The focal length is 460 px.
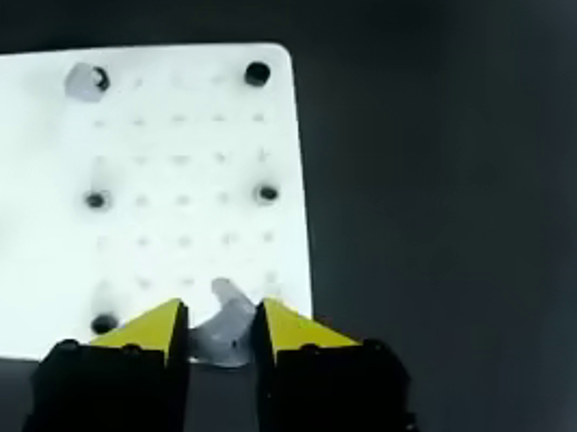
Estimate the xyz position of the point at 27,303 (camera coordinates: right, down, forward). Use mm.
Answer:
(-125, 47, 195)

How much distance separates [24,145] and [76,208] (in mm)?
42

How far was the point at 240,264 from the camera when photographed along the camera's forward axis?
220mm

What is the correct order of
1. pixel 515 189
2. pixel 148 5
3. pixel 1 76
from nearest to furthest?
pixel 1 76 < pixel 148 5 < pixel 515 189

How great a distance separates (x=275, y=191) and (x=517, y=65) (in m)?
0.193

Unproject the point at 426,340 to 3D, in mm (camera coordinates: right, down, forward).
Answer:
(79, 73, 248)

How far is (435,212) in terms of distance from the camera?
0.828 ft

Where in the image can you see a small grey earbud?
(219, 320)

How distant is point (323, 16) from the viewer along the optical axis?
0.797ft

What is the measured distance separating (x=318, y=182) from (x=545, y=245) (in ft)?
0.544

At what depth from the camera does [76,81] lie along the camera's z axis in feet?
0.656

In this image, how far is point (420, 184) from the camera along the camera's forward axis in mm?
251

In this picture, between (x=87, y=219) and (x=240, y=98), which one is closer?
(x=87, y=219)

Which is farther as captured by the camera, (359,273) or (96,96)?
(359,273)

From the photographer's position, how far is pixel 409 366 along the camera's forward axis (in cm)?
24.5

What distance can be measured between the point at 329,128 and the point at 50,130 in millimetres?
144

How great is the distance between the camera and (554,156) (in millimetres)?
278

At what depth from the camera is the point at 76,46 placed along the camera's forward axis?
21.1 centimetres
